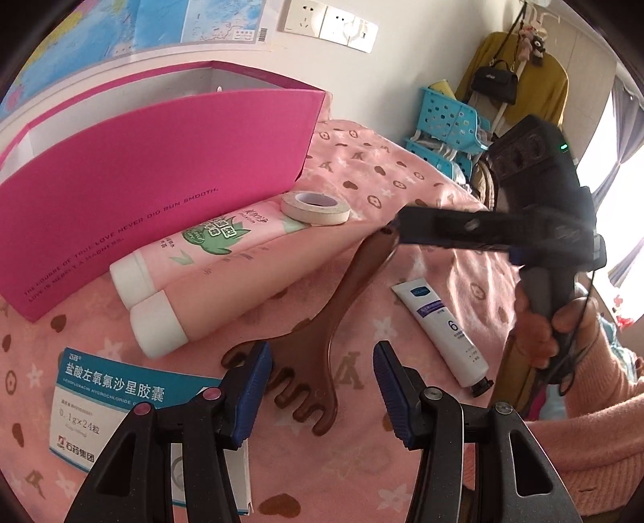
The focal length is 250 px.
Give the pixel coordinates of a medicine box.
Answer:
(121, 406)

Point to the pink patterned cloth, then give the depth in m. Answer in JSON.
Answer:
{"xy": [402, 173], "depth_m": 0.318}

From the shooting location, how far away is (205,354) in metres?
0.117

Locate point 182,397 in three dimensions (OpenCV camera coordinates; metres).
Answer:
(-0.062, 0.050, 0.087)

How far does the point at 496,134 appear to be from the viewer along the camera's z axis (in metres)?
0.715

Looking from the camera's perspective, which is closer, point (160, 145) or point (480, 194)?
point (160, 145)

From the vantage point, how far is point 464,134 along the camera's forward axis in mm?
582

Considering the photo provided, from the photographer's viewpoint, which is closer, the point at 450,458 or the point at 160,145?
the point at 450,458

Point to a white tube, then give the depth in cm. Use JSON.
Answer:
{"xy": [446, 330], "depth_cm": 14.9}

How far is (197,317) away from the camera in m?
0.102

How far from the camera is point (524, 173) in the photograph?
11.5 cm

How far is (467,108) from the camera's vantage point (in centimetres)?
51.9

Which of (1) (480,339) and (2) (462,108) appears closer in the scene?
(1) (480,339)

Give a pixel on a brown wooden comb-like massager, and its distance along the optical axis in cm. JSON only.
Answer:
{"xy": [322, 334], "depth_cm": 12.3}

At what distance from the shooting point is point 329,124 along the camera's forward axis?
38.9 cm

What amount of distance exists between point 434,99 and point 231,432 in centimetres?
90.4

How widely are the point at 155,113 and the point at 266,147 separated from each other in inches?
3.60

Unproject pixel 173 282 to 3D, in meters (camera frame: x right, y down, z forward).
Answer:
(-0.078, 0.000, 0.112)

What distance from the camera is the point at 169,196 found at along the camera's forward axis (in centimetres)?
13.3

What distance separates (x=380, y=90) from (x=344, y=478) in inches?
29.33

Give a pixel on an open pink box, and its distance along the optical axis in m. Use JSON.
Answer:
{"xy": [153, 180], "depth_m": 0.114}

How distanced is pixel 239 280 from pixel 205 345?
0.135 feet
